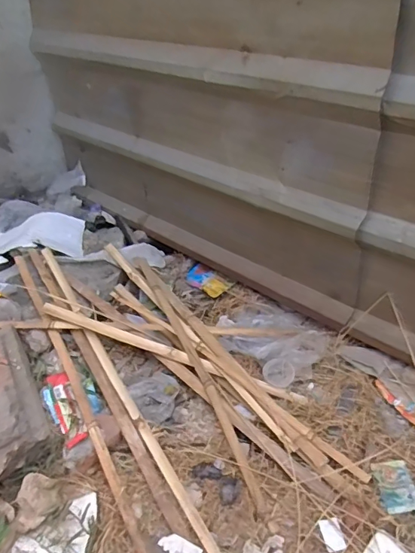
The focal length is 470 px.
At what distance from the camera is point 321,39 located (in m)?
0.820

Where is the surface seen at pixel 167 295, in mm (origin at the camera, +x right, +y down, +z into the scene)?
(-101, 48, 1188)

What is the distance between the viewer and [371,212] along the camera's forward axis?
92.7cm

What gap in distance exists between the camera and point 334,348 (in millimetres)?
1103

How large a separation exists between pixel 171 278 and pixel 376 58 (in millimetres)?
796

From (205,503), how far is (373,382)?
1.450 ft

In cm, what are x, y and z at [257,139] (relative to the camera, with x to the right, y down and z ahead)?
(10.9, -30.1, 103.7)

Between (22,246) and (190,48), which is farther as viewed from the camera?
(22,246)

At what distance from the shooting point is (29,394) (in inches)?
37.98

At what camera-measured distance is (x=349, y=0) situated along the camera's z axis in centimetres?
76.6

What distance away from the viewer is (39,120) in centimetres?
156.0

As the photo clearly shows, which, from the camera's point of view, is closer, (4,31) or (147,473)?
(147,473)

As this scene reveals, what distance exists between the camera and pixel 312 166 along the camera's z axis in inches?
38.43

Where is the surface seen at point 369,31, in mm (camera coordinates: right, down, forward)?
(262, -397, 763)

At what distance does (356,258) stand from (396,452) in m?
0.394

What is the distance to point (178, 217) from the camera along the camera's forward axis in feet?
4.633

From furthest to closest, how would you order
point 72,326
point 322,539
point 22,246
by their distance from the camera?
point 22,246 > point 72,326 > point 322,539

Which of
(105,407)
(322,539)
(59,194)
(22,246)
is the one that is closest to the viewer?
(322,539)

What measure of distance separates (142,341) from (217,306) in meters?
0.256

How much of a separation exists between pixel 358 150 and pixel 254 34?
12.11 inches

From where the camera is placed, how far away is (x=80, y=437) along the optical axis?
3.041ft

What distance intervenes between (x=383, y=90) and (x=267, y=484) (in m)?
0.743

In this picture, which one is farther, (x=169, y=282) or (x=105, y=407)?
(x=169, y=282)
